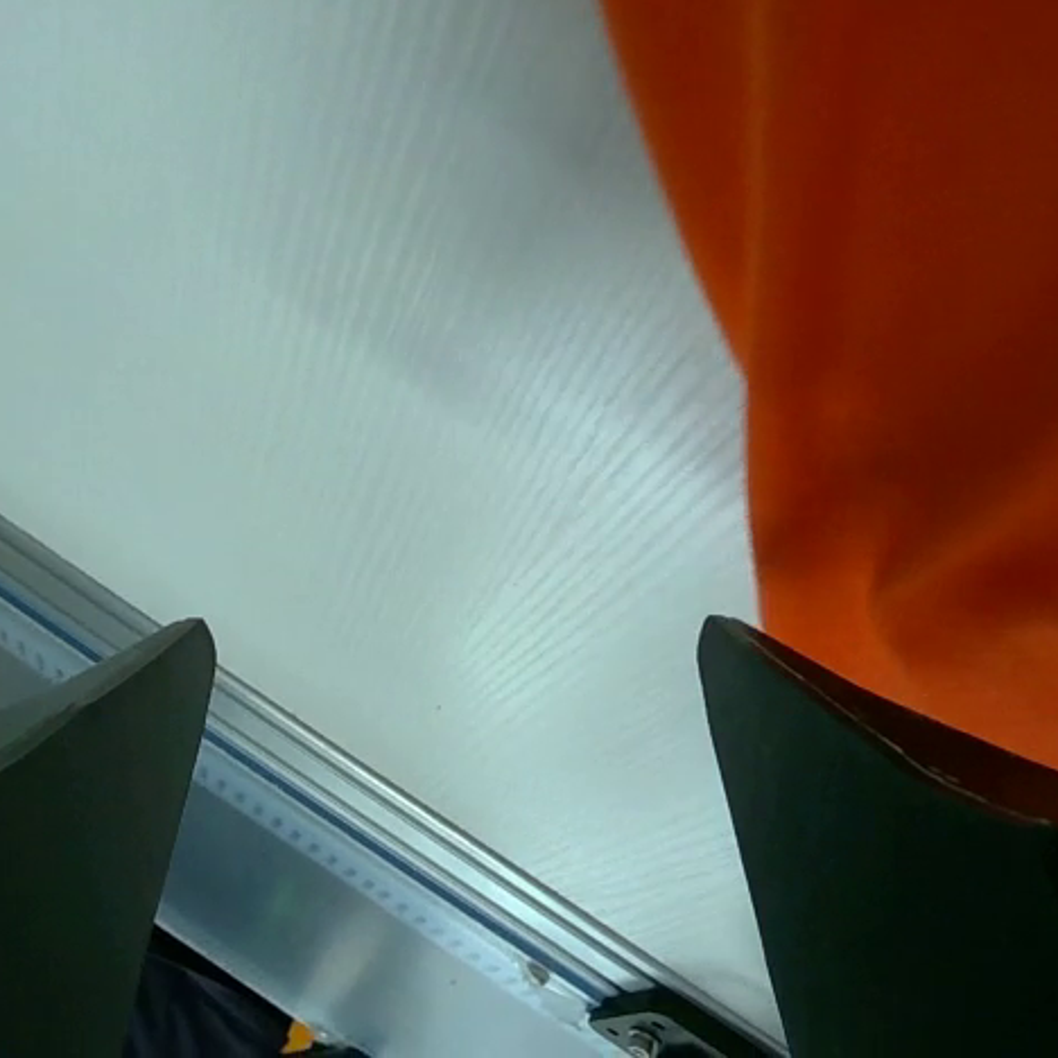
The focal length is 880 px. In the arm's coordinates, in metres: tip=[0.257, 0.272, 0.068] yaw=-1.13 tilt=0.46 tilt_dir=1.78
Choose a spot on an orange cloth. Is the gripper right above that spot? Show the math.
Orange cloth: at (923, 170)
Spot straight below the gripper: (573, 439)
Gap right in the image ≈ 0.047 m
Gap up in the image ≈ 0.069 m
Image right, in the arm's axes = (cos(yaw), sin(yaw)) = (cos(-1.13), sin(-1.13)) = (0.427, -0.904)
Image up, in the arm's axes = (-sin(yaw), cos(yaw)) = (0.904, 0.427)
Move = gap right × image right + gap up × image up = 0.047 × (0.427, -0.904) + 0.069 × (0.904, 0.427) = (0.082, -0.013) m
Goal = tip + move = (0.257, 0.272) + (0.082, -0.013) = (0.339, 0.259) m
Length of the move = √(0.082² + (-0.013)²) = 0.083 m
Lined up (within 0.02 m)? 0.083 ≥ 0.02, so no
